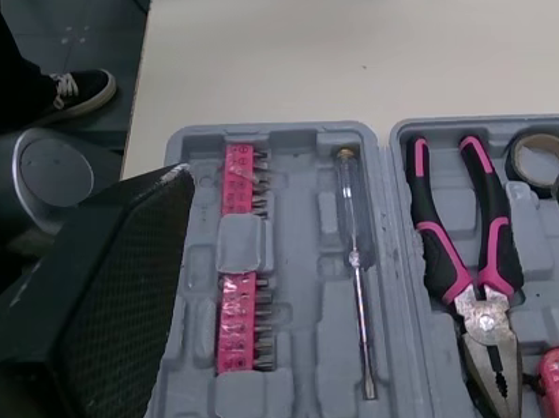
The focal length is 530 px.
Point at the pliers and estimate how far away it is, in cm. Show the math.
Pixel: (490, 342)
Endpoints: (429, 291), (522, 273)
Span in pixels = sqrt((522 - 429)^2 + (291 - 273)^2) = 95 px
True span ≈ 4.9 cm
Depth = focal length * true span / span in pixels = 530 * 4.9 / 95 = 27.3 cm
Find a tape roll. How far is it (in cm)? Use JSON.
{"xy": [541, 157], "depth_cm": 32.1}
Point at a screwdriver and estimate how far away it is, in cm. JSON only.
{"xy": [353, 219], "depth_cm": 29.2}
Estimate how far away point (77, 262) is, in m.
0.06
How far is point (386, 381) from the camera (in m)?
0.24
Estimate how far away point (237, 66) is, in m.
0.37
